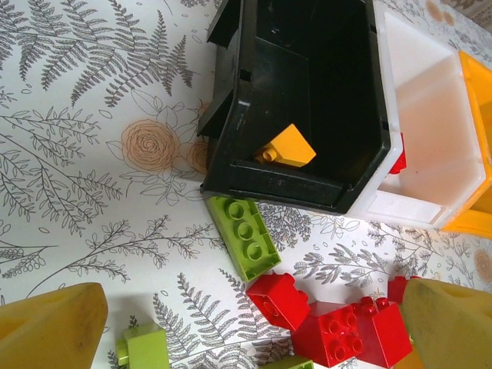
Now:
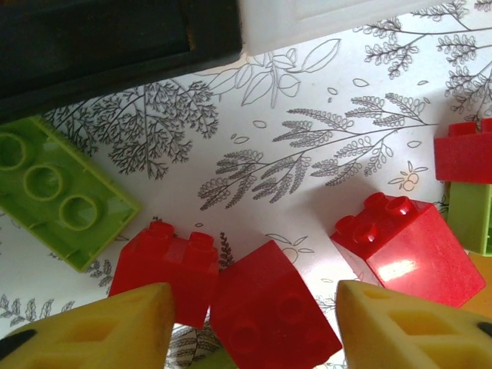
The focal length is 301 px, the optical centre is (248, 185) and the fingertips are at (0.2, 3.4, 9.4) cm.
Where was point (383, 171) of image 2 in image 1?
[367, 288]
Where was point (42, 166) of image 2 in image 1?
[248, 224]
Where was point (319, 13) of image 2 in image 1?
[372, 213]
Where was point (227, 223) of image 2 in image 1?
[301, 286]
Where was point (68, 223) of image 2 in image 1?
[248, 254]
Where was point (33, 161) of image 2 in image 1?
[245, 219]
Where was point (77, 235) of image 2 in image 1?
[251, 262]
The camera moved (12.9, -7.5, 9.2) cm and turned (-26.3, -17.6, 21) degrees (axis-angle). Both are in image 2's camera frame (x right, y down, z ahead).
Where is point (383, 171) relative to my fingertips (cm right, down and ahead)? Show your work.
In image 1: (367, 288)
Lens distortion: small
With the camera's turn undone = (367, 288) rotated by (26.3, 17.6, -21) degrees = (499, 76)
Shift in x = 499 − 383 = 116 px
Pixels from centre = 499 − 248 = 251 px
Depth = (focal length × move right − pixels from centre × move ahead) / shift = (301 × 12.9 − 251 × 9.2) / 116 = (3882.9 − 2309.2) / 116 = 1573.7 / 116 = 13.6 cm
Right of the camera = (x − centre x) × depth / focal length = (383 − 248) × 13.6 / 301 = 6.1 cm
Down from the camera = (y − centre y) × depth / focal length = (171 − 185) × 13.6 / 301 = -0.6 cm
Offset = (right, down, depth) − fingertips = (6.1, -0.6, 13.6) − (0.2, 3.4, 9.4) = (5.9, -4.0, 4.2) cm
Is that point where the fingertips would close? no
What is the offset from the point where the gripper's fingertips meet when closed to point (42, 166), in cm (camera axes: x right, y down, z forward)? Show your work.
In image 1: (248, 224)
Lens distortion: small
With the camera's turn undone = (248, 224) rotated by (26.3, 17.6, -21) degrees = (334, 61)
Shift in x = 334 − 42 = 292 px
Pixels from centre = 334 − 248 = 86 px
Depth = (focal length × move right − pixels from centre × move ahead) / shift = (301 × 12.9 − 86 × 9.2) / 292 = (3882.9 − 791.2) / 292 = 3091.7 / 292 = 10.6 cm
Right of the camera = (x − centre x) × depth / focal length = (42 − 248) × 10.6 / 301 = -7.3 cm
Down from the camera = (y − centre y) × depth / focal length = (166 − 185) × 10.6 / 301 = -0.7 cm
Offset = (right, down, depth) − fingertips = (-7.3, -0.7, 10.6) − (0.2, 3.4, 9.4) = (-7.5, -4.1, 1.2) cm
Is that point where the fingertips would close? no
